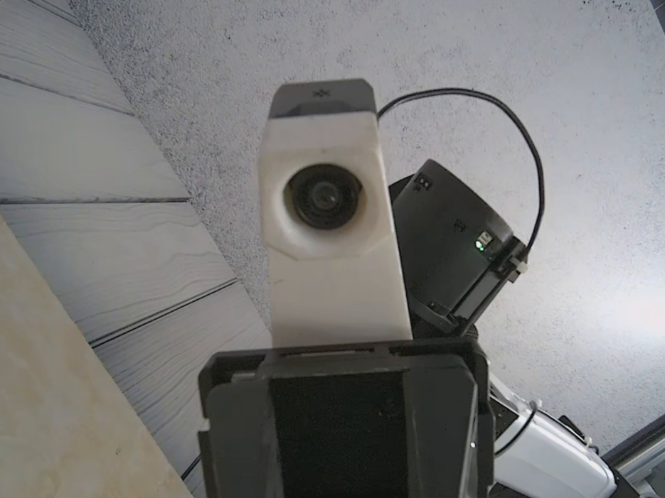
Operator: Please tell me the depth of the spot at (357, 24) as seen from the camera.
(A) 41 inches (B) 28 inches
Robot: (B) 28 inches
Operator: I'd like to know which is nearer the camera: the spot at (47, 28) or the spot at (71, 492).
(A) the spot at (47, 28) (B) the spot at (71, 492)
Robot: (B) the spot at (71, 492)
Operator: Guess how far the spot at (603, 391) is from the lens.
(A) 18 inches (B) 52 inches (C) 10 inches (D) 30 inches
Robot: (D) 30 inches
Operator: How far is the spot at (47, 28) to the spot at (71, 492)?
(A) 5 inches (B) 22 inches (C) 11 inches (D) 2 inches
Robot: (B) 22 inches
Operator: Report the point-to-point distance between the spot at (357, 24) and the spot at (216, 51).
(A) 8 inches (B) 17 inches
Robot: (A) 8 inches
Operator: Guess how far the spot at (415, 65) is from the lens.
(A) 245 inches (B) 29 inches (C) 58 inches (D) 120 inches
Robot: (B) 29 inches
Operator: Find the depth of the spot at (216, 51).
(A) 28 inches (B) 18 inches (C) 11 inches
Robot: (A) 28 inches
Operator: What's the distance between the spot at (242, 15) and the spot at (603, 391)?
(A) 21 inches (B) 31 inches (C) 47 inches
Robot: (B) 31 inches
